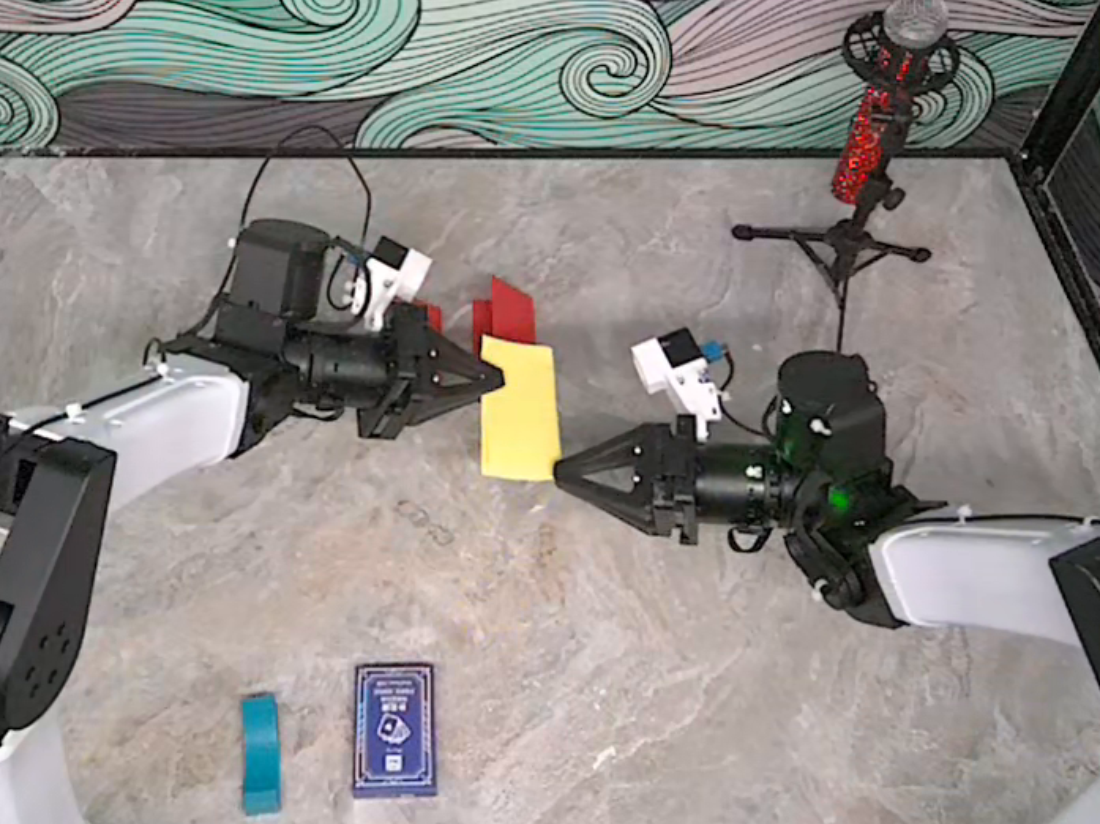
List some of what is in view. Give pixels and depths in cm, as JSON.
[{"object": "blue card box", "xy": [393, 707], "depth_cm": 84.6}, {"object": "red black microphone", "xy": [905, 49], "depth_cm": 96.9}, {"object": "teal small block", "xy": [259, 715], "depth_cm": 84.0}, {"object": "black microphone tripod stand", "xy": [841, 250], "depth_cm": 107.7}]
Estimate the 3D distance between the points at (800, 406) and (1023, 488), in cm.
39.4
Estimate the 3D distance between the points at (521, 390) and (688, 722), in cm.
27.5
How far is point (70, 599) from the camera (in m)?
0.514
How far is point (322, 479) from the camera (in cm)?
99.2
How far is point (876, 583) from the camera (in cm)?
68.6
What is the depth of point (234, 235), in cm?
116.4
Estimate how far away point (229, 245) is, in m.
1.162
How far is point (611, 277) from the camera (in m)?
1.138
